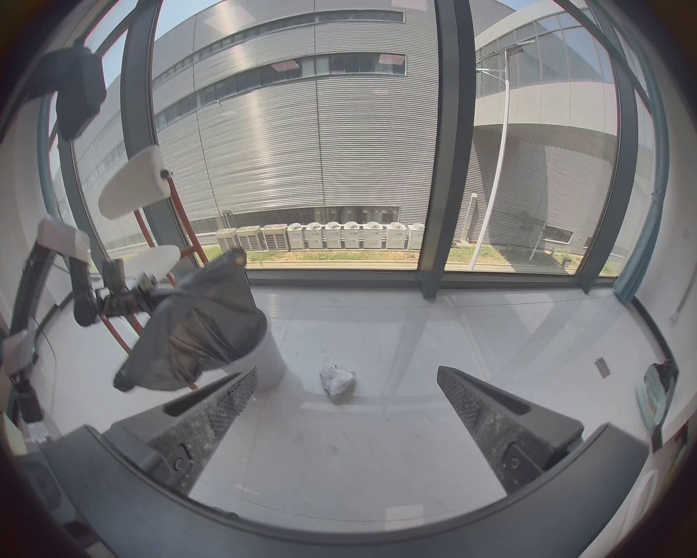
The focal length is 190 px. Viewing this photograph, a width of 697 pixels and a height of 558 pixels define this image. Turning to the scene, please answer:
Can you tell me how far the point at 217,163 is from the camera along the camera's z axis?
719 millimetres

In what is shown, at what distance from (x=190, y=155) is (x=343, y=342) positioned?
119.1 cm

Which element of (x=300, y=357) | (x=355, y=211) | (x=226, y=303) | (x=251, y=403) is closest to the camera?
(x=226, y=303)

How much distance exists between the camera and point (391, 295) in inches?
37.14

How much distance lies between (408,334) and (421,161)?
0.739 m

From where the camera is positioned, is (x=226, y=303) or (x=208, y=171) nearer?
(x=226, y=303)

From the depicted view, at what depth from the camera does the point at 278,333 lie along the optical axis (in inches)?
30.54

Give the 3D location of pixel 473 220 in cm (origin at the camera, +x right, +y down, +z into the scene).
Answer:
(63.7, -29.5, 81.7)

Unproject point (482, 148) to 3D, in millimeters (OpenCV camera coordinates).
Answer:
(598, -580, 614)

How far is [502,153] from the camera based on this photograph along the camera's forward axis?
609 millimetres

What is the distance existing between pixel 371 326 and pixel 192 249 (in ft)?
2.620

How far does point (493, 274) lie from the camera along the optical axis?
969mm

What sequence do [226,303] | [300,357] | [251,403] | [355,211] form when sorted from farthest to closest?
[355,211] → [300,357] → [251,403] → [226,303]

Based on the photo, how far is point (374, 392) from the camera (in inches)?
22.47

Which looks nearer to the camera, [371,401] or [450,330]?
[371,401]

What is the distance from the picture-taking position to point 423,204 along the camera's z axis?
80.6cm

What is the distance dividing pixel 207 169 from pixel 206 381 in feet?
3.222

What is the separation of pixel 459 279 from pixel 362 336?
634 millimetres

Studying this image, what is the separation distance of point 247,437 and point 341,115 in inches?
47.28

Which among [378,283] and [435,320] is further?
[378,283]

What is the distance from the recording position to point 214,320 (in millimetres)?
396

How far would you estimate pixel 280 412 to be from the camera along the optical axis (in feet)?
1.693

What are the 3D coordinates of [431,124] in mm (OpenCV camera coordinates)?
(342, -635, 596)
